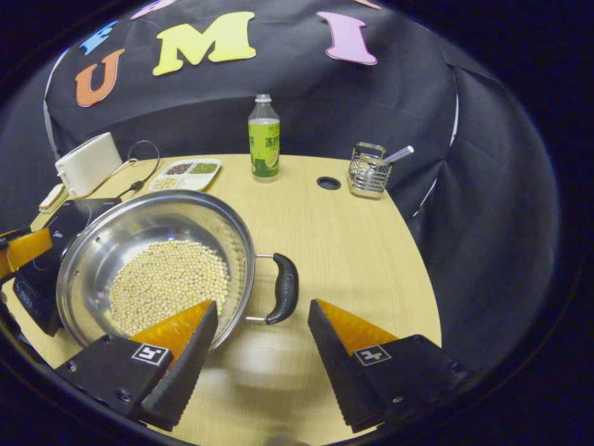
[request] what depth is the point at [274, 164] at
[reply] 16.0in.
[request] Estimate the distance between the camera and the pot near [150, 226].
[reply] 9.9in.
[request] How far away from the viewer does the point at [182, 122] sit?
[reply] 19.8in.
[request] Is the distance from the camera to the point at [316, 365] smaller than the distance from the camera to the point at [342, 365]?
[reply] No.
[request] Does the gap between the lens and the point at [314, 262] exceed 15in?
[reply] No.
